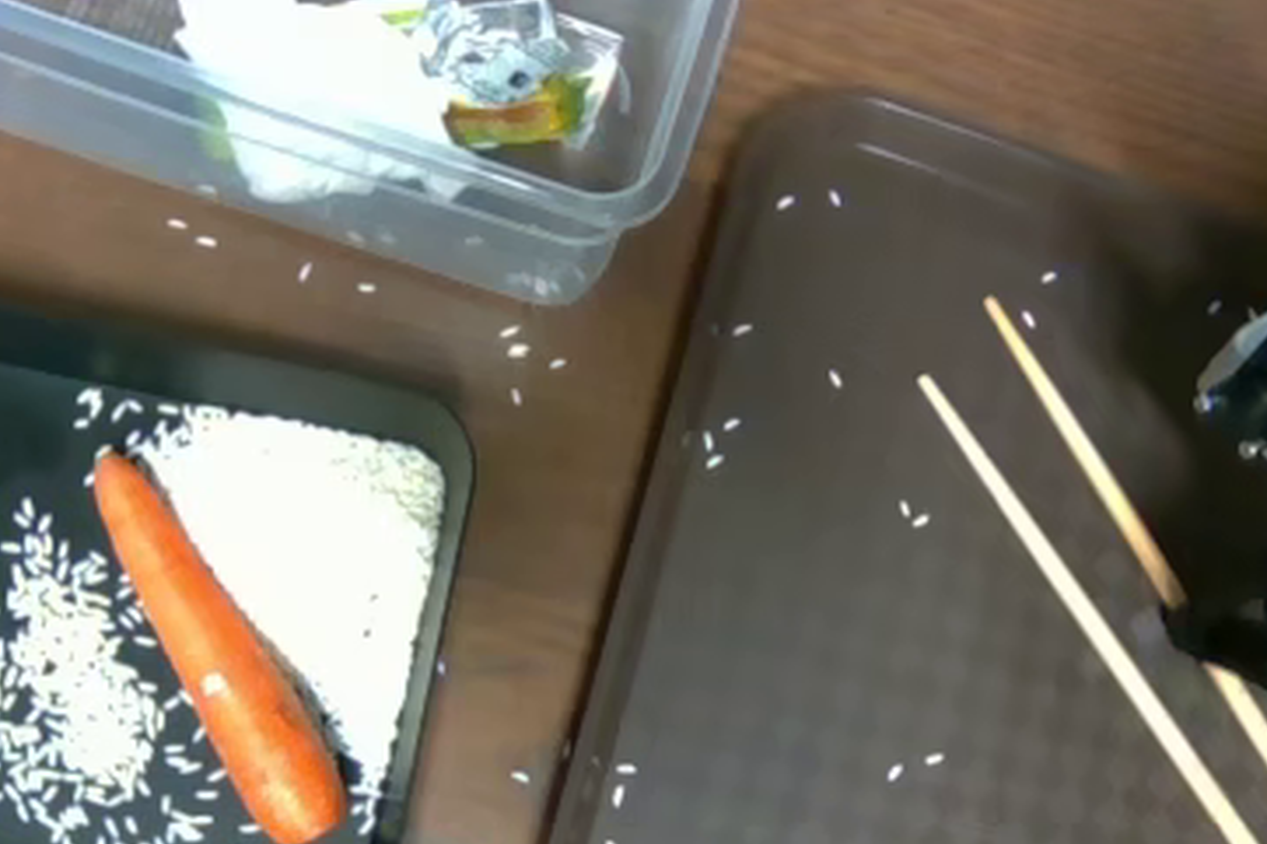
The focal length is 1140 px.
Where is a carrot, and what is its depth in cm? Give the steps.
Pixel: (257, 719)
Endpoints: (114, 456), (318, 835)
Apparent size = sqrt((318 - 114)**2 + (835 - 456)**2) = 430 px
Real size ~ 13.9 cm
Depth = focal length * real size / apparent size = 1140 * 13.9 / 430 = 36.9 cm
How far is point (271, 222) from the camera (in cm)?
39.9
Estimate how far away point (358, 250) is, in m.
0.401
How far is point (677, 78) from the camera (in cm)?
32.3
